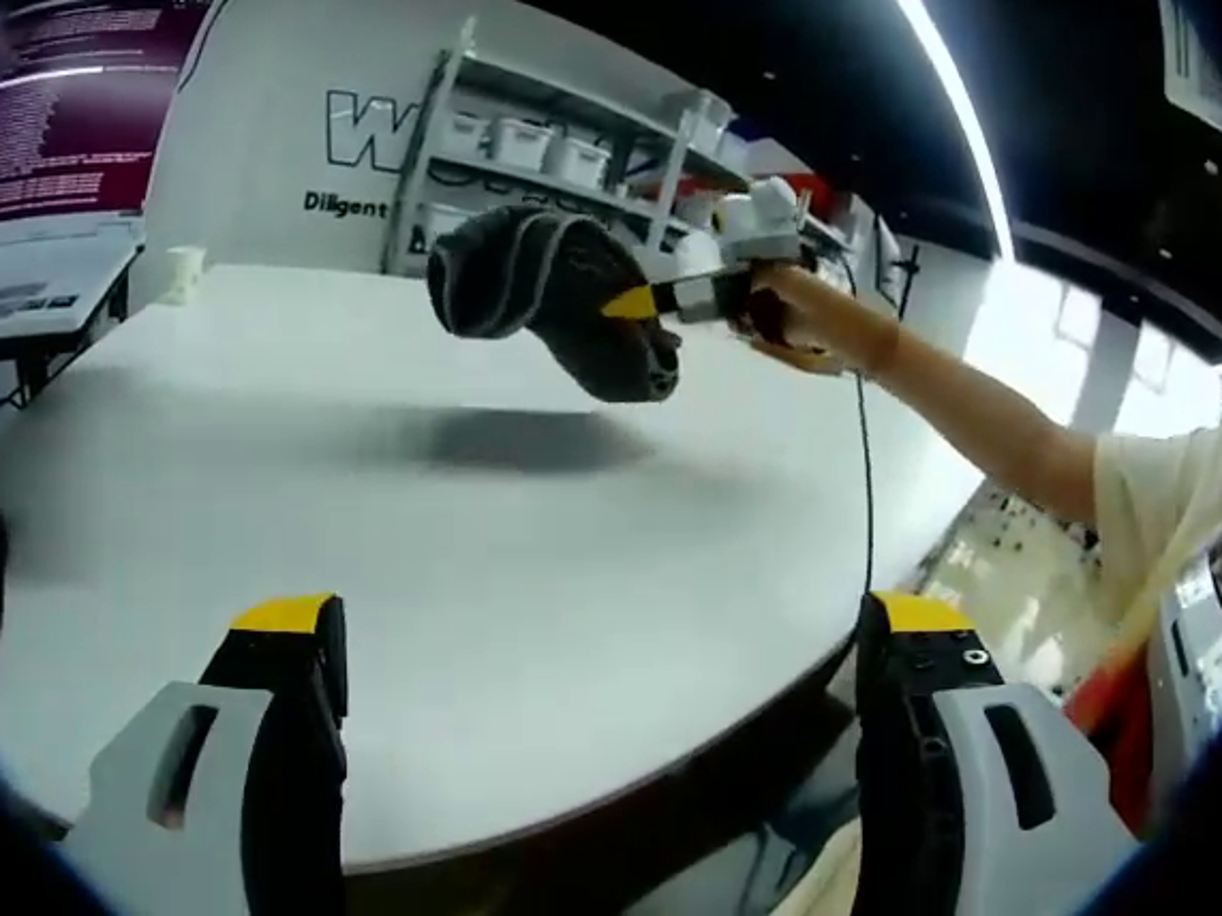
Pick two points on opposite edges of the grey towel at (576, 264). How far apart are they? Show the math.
True size ≈ 11.0 cm
Edge pixels: (544, 338), (596, 221)
Apparent size = √((596 - 544)² + (338 - 221)²) = 128 px
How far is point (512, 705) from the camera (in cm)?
15.6
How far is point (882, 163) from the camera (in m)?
3.497
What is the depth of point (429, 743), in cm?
12.6
